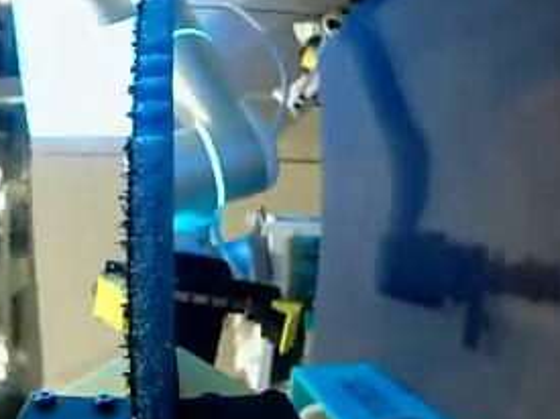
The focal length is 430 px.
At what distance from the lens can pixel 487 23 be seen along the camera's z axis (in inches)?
16.96

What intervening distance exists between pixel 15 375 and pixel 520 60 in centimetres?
696.2

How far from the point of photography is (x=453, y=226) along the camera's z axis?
527 millimetres

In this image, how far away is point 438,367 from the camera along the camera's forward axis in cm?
52.3

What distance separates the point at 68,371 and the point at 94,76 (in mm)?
1854

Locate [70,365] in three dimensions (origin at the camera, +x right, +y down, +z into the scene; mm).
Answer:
(-1269, 1019, 2372)

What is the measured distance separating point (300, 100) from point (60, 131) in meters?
1.160

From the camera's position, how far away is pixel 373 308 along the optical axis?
2.387 ft

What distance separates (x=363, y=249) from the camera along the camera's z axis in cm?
79.1

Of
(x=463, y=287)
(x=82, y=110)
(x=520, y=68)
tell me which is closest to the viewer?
(x=520, y=68)

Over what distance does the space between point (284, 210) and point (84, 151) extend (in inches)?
45.73

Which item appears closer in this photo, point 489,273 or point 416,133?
point 489,273

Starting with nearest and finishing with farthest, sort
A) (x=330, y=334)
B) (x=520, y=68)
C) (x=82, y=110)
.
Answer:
(x=520, y=68), (x=330, y=334), (x=82, y=110)

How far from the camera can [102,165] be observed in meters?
2.198

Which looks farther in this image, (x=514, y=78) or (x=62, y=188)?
(x=62, y=188)

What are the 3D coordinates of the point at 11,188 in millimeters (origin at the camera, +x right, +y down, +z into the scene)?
(-3777, -281, 5256)

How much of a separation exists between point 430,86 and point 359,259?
354 mm

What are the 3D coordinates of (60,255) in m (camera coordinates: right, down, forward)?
(-1.249, 0.280, 2.240)

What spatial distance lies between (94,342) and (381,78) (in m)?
2.347

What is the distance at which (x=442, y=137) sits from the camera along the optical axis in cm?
54.9

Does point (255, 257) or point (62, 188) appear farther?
point (62, 188)

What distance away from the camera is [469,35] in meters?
0.469

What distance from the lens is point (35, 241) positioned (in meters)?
2.191
